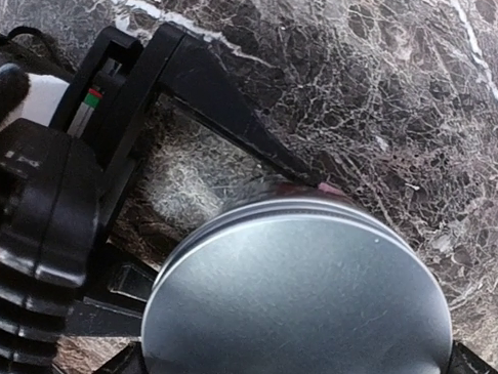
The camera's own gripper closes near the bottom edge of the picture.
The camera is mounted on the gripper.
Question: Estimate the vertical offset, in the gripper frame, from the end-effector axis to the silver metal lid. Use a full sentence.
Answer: Viewed through the wrist-mounted camera, the silver metal lid is displaced vertically from the gripper's boresight by 24 millimetres up.

